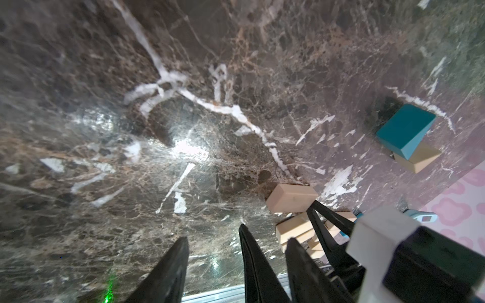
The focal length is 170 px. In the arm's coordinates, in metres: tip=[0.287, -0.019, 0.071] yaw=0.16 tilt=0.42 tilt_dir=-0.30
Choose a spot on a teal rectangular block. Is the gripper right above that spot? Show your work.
Teal rectangular block: at (401, 134)
Going straight down, the gripper lands at: (209, 173)
Gap right in the image ≈ 0.202 m
Gap up in the image ≈ 0.001 m
Image right, in the arm's axes = (cos(yaw), sin(yaw)) = (cos(0.16), sin(0.16)) = (0.987, 0.159)
Image up, in the arm's axes = (-sin(yaw), cos(yaw)) = (-0.159, 0.987)
Move = gap right × image right + gap up × image up = 0.202 × (0.987, 0.159) + 0.001 × (-0.159, 0.987) = (0.199, 0.033) m
Goal = tip + move = (0.287, -0.019) + (0.199, 0.033) = (0.486, 0.014) m
Distance to move = √(0.199² + 0.033²) = 0.202 m
Lined up (within 0.02 m)? 0.202 ≥ 0.02, so no
